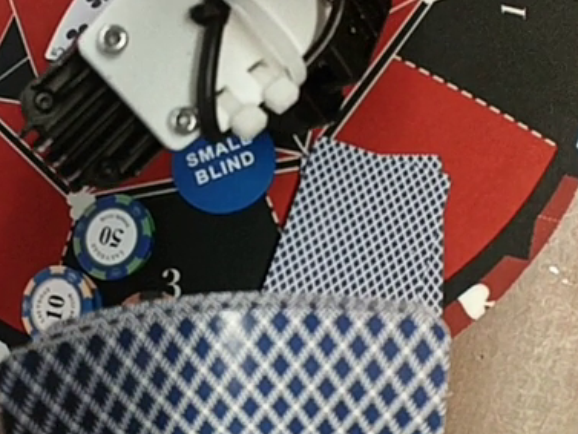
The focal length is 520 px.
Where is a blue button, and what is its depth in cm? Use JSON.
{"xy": [221, 178], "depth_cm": 23.0}
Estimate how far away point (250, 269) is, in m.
0.22
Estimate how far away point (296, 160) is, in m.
0.23
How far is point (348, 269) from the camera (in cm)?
20.9
